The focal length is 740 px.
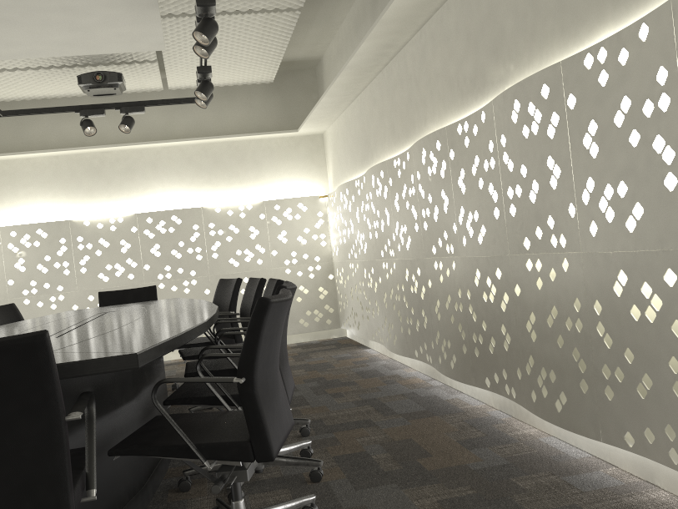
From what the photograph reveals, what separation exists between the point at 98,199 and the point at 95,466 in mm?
5418

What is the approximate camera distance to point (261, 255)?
23.1 feet

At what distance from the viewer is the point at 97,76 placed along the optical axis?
551 cm

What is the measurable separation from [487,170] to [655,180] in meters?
1.21

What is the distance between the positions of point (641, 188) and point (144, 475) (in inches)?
78.2

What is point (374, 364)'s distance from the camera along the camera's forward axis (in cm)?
541

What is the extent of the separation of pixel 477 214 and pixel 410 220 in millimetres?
886

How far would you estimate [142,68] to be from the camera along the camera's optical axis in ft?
19.6

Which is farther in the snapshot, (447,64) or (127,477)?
(447,64)

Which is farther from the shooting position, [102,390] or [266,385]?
[102,390]

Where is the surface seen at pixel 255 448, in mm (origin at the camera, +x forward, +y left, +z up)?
(1996, 225, -524)

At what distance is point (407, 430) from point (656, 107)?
190 centimetres

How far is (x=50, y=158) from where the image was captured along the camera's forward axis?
6.86 meters

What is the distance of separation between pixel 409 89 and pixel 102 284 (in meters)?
3.71

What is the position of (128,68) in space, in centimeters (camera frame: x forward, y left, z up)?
(594, 168, 149)

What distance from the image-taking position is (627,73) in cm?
216

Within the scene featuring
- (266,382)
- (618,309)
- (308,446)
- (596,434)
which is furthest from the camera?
(308,446)

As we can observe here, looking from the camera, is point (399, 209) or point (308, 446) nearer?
point (308, 446)

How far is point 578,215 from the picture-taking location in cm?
250

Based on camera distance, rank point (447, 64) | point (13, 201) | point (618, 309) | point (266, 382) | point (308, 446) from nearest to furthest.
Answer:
point (266, 382), point (618, 309), point (308, 446), point (447, 64), point (13, 201)

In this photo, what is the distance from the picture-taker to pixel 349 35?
579cm

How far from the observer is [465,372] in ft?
12.3

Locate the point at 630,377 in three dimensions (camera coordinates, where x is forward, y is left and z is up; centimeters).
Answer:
(230, -91, -38)
